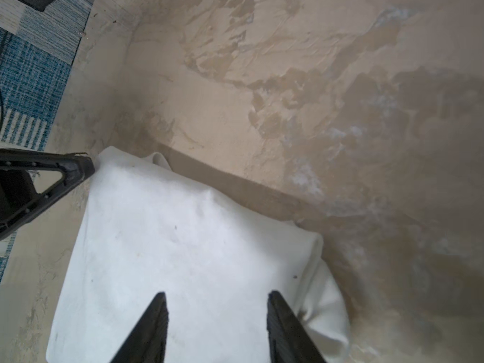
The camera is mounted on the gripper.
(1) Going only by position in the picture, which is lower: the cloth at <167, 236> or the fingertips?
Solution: The fingertips.
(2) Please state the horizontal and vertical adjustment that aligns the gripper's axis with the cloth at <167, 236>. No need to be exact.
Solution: Left by 4 centimetres, down by 4 centimetres.
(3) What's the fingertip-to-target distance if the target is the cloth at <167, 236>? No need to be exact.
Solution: ~10 centimetres.
